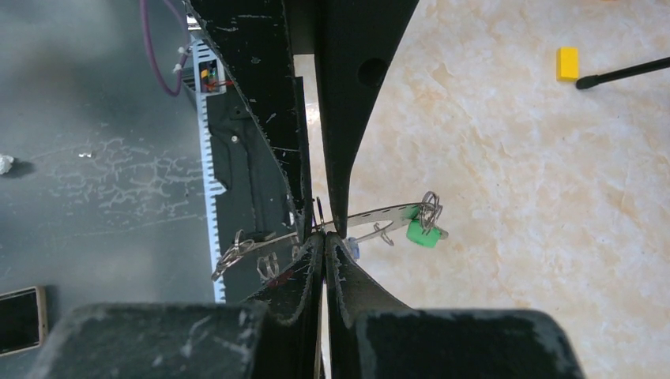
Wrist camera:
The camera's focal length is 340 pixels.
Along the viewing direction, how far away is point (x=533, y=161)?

49.2cm

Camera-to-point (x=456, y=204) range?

48.4cm

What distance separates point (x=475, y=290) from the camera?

46.2cm

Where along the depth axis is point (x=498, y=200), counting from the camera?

48.3cm

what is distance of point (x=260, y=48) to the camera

7.6cm

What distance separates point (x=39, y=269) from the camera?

47.5cm

